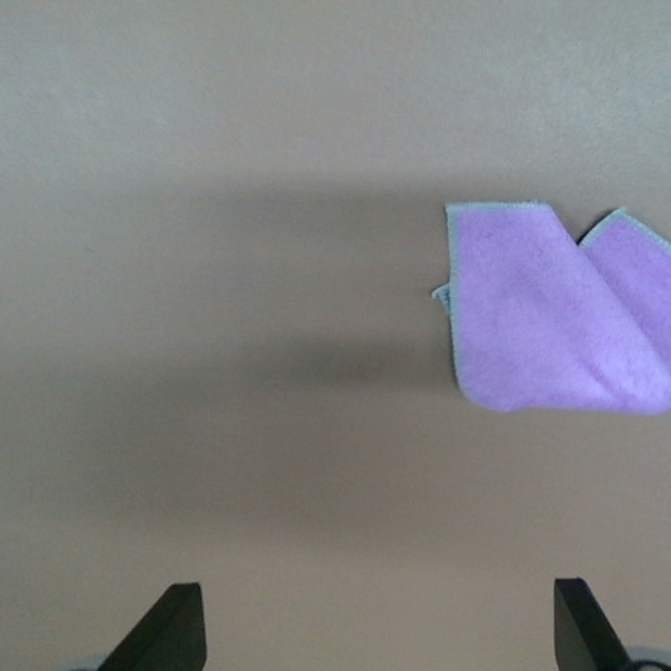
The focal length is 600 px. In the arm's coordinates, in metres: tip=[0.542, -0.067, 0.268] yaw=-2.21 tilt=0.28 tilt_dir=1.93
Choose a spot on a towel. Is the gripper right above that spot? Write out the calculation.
Towel: pixel (587, 313)
Where the gripper would land: (458, 330)
Gap right in the picture ≈ 0.082 m
Gap up in the picture ≈ 0.017 m
Picture right, in the arm's axes = (cos(yaw), sin(yaw)) = (cos(-2.21), sin(-2.21)) = (-0.597, -0.803)
Picture up, in the arm's axes = (-sin(yaw), cos(yaw)) = (0.803, -0.597)
Move = gap right × picture right + gap up × picture up = 0.082 × (-0.597, -0.803) + 0.017 × (0.803, -0.597) = (-0.035, -0.076) m
Goal = tip + move = (0.542, -0.067) + (-0.035, -0.076) = (0.507, -0.143) m
Length of the move = √((-0.035)² + (-0.076)²) = 0.084 m
Lined up (within 0.02 m)? 0.084 ≥ 0.02, so no
